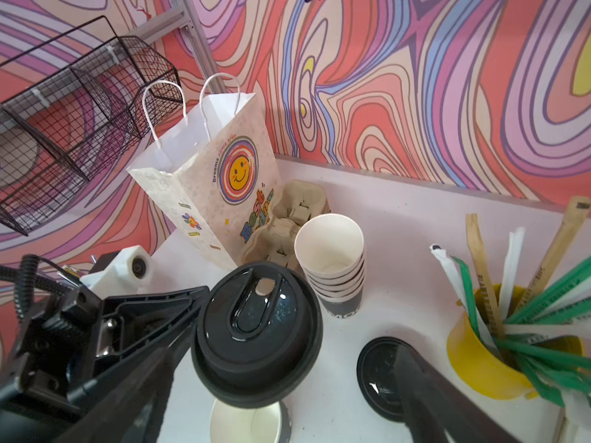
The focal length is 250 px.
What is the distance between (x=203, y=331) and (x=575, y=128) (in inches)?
23.73

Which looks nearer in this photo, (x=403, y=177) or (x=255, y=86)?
(x=403, y=177)

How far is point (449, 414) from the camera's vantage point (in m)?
0.07

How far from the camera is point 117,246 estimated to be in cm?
61.2

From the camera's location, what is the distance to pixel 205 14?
2.001 feet

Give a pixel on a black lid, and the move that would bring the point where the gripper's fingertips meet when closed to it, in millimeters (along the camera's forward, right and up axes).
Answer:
[259, 333], offset (55, -18, -13)

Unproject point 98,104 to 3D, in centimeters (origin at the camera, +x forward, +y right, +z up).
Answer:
(49.0, -40.6, 22.6)

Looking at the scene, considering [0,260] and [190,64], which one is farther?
[190,64]

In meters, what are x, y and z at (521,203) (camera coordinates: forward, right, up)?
(0.501, 0.435, 0.032)

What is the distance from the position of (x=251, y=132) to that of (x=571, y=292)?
455 mm

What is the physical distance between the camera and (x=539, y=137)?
44.9 cm

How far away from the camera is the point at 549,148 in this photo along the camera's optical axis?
452 millimetres

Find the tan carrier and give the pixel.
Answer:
(286,219)

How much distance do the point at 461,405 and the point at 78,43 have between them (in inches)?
27.17

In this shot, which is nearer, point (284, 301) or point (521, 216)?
point (284, 301)

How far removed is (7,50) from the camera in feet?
1.24

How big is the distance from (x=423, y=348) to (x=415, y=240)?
0.620 feet

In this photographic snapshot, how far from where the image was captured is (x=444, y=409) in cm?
7.3

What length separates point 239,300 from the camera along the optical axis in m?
0.17

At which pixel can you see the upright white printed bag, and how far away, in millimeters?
(209,172), 382 millimeters
